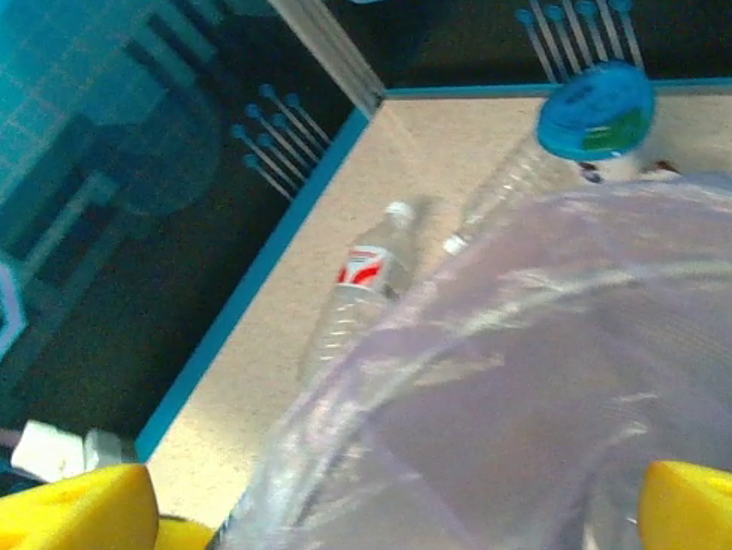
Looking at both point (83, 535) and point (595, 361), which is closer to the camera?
point (83, 535)

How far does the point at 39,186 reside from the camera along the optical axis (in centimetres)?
66.1

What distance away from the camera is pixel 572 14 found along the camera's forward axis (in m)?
0.59

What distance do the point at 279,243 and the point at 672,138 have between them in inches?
20.38

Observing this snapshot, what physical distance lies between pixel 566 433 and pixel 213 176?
64.6 cm

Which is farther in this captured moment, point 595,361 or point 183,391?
point 183,391

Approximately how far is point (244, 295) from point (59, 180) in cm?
27.1

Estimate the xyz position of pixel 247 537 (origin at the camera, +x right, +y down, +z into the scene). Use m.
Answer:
(-0.041, 0.092, 0.205)

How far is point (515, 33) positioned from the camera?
661mm

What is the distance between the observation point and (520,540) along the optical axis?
0.28m

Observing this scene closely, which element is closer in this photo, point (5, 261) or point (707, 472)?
point (707, 472)

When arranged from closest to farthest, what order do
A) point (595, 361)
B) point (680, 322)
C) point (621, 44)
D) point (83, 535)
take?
point (83, 535)
point (680, 322)
point (595, 361)
point (621, 44)

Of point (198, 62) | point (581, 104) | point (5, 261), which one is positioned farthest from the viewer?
point (198, 62)

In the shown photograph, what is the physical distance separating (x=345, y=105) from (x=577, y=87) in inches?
18.67

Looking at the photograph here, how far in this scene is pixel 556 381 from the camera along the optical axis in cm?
22.1

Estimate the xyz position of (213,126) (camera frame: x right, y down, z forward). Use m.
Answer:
(-0.200, -0.195, 0.776)

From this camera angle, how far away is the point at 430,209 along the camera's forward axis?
685 mm

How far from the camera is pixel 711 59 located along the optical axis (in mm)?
548

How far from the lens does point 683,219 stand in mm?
153

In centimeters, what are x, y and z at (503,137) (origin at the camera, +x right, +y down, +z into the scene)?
(16.0, -16.0, 67.6)

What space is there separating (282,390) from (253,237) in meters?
0.27

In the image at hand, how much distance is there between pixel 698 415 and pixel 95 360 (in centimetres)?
69.9

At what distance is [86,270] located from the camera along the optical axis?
710 mm
